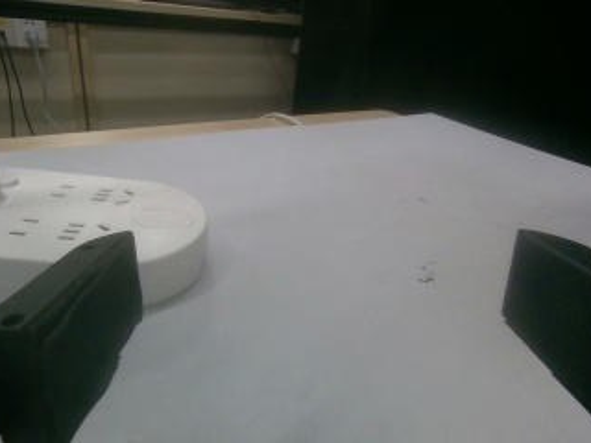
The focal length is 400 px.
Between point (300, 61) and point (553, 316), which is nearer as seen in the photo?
point (553, 316)

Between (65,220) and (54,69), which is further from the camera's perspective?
(54,69)

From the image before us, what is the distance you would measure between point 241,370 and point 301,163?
0.890ft

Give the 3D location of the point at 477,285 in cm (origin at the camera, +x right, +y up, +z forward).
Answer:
(12.1, -4.2, 27.0)

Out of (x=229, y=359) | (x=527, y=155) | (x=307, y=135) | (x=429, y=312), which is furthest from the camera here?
(x=527, y=155)

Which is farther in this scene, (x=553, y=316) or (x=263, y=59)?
(x=263, y=59)

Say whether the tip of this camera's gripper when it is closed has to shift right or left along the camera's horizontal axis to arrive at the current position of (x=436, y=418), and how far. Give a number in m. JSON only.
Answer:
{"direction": "right", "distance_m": 0.056}

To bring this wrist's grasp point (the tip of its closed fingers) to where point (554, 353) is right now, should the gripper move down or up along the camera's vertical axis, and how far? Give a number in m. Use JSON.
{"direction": "down", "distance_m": 0.018}

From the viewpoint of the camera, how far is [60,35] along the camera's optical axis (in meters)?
1.207

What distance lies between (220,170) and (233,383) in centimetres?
23.7

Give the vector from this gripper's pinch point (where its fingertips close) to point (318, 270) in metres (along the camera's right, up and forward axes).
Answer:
(0.009, -0.024, 0.146)

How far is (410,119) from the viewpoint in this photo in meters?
0.660

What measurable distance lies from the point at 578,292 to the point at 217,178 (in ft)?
1.041

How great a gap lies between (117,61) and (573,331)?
1538 millimetres

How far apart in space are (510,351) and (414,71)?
1.187 m

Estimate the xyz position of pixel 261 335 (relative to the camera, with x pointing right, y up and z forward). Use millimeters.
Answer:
(-18, -58, 204)

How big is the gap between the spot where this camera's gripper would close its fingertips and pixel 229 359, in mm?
100

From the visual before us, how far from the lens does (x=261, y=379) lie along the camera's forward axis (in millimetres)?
180

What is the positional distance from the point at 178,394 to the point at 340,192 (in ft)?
0.795

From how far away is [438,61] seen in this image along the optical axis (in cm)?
117.3

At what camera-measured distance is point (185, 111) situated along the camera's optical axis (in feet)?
5.165

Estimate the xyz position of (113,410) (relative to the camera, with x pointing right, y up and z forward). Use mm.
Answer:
(-72, -75, 156)

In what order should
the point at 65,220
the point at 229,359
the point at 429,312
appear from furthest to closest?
the point at 429,312
the point at 65,220
the point at 229,359

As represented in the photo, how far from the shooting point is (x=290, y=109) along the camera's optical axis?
6.185ft

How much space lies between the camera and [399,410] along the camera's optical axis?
0.176 metres

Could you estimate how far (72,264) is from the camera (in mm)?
73

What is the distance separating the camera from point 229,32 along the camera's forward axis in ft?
4.923
